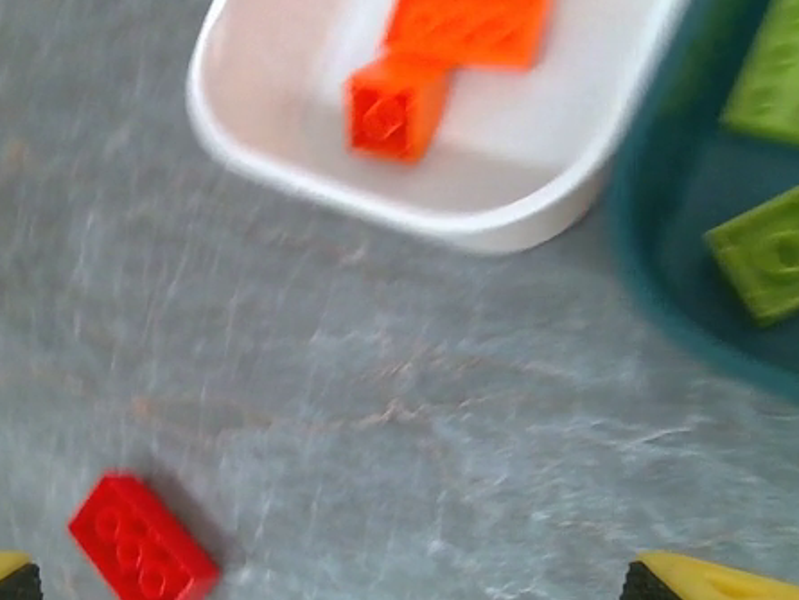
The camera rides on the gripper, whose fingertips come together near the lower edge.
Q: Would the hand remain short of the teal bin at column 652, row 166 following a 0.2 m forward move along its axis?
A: No
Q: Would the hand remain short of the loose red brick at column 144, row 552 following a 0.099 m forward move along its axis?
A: Yes
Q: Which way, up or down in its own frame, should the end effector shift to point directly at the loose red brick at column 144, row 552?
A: Down
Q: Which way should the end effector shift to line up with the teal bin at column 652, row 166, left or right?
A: right
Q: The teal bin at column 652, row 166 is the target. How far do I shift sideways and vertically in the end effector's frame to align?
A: Right by 0.100 m, then up by 0.021 m
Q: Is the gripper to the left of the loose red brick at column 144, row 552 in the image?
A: No
